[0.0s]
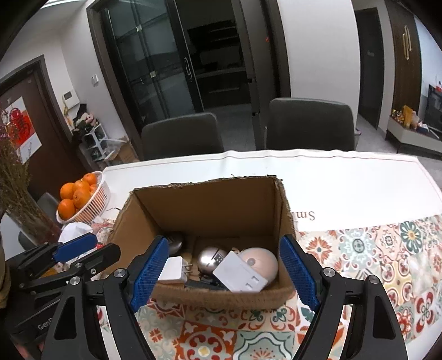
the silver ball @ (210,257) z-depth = 26.4 cm
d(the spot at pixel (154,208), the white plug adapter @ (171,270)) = 11.1 cm
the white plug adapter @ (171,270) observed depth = 25.9 cm
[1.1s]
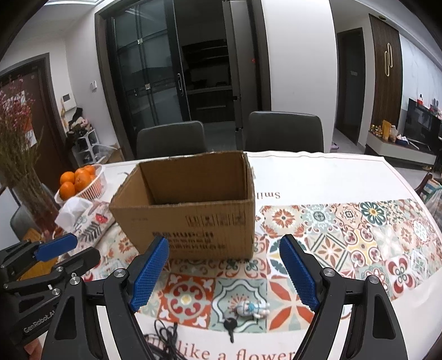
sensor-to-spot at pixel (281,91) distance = 119.1 cm
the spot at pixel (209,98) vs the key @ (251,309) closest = the key @ (251,309)
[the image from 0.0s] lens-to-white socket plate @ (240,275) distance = 22.1 cm
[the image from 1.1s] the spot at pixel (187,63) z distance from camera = 286.8 cm
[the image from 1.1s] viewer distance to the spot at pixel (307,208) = 38.5 cm
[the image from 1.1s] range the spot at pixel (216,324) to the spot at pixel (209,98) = 343.3 cm
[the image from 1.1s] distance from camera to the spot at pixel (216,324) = 20.2 cm
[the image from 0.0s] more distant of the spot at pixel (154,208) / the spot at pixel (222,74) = the spot at pixel (222,74)
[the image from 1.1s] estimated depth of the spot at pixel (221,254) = 28.6 cm
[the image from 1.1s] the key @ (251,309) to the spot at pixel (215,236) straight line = 12.7 cm
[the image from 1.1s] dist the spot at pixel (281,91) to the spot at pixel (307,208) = 115.3 cm
